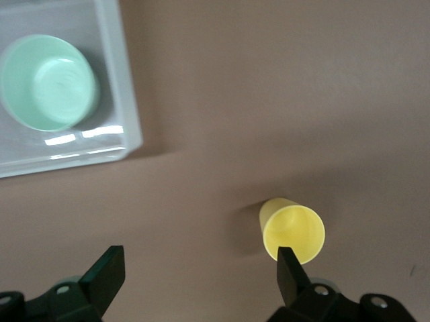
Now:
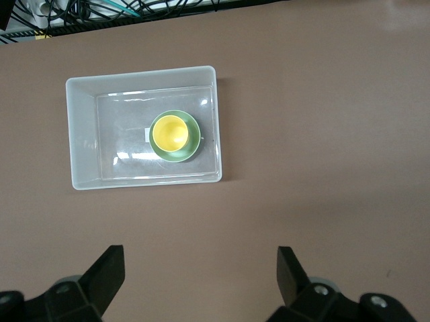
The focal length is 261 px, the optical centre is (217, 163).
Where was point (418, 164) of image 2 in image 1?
out of view
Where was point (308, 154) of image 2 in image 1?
[285, 99]
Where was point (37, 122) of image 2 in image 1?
out of view
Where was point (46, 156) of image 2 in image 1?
out of view
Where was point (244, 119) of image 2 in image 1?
[173, 47]
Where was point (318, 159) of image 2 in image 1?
[302, 106]
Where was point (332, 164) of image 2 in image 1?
[324, 112]
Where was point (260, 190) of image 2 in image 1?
[211, 165]
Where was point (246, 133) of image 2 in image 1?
[180, 72]
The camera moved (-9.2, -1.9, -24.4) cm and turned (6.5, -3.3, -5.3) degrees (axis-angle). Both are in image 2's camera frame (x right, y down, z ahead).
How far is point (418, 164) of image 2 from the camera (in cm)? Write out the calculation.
Same point in image 1: out of view, so can't triangulate
Depth ~ 61.1 cm
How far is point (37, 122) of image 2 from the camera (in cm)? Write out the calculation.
Same point in image 1: out of view, so can't triangulate
Depth ~ 65.6 cm
